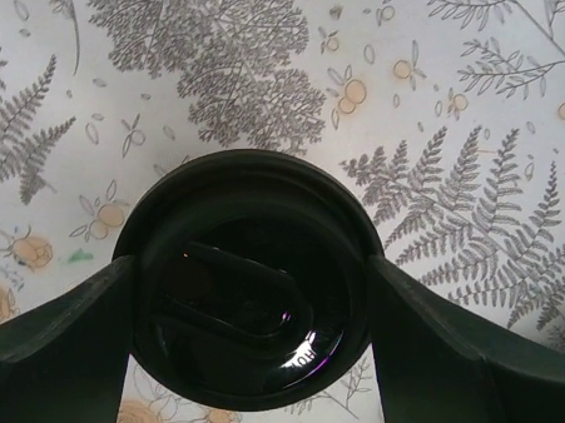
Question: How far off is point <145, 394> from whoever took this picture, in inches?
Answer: 4.4 inches

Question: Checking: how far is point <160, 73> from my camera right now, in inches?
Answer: 8.7 inches

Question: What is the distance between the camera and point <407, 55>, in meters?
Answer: 0.232 meters

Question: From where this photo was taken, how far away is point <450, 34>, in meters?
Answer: 0.232 meters

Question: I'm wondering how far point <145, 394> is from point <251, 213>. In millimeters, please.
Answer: 54 millimeters

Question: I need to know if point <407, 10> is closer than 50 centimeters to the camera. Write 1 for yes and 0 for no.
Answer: 1

